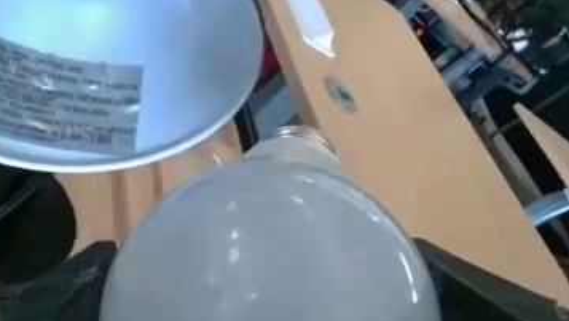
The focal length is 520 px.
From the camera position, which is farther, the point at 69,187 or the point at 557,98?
the point at 557,98

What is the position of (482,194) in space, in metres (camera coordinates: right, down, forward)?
(0.394, 0.069, 1.105)

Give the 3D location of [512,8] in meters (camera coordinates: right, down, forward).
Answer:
(1.389, -0.934, 3.436)

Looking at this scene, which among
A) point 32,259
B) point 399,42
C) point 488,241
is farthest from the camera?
point 399,42

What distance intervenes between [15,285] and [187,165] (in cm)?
28.3

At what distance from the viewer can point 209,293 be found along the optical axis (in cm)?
8.0

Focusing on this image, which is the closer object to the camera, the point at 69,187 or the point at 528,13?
the point at 69,187

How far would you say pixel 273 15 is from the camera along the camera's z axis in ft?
2.966

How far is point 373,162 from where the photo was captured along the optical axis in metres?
0.812

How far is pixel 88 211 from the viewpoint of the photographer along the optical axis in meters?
0.455

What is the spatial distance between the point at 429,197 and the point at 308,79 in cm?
28.1

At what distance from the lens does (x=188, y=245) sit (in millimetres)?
83

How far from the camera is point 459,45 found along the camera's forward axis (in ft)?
9.894

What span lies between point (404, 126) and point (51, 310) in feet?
3.242

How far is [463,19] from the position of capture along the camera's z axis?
2.828m

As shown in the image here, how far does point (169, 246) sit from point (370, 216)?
1.36 inches

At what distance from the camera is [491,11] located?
3437 mm

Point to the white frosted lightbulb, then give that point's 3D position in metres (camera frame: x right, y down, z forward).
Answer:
[260, 318], at (-0.004, 0.025, 0.080)
